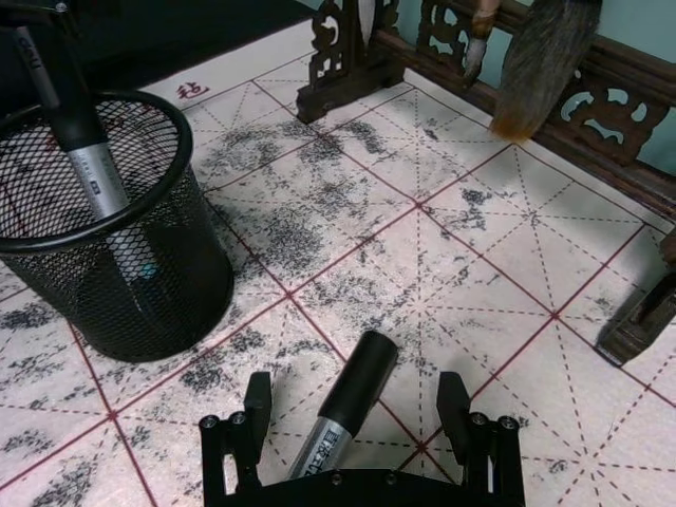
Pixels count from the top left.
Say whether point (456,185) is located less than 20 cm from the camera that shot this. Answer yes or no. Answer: no
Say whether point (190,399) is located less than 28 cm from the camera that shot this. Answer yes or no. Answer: yes
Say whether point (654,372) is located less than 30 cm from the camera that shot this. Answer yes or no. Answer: yes
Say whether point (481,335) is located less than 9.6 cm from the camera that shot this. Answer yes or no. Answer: no
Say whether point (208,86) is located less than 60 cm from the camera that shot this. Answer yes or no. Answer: yes
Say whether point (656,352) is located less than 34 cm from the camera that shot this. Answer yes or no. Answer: yes
